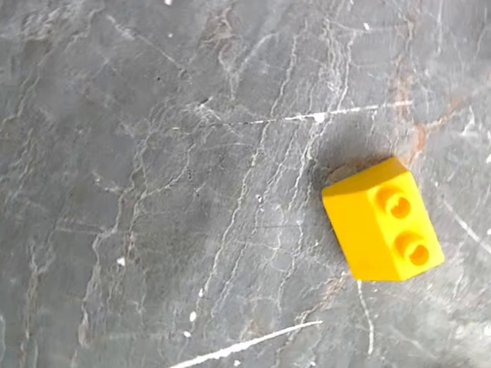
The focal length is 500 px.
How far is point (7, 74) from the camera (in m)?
0.182
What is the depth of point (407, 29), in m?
0.183
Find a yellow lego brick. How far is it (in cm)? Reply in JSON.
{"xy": [374, 206], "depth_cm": 16.4}
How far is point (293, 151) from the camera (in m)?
0.188
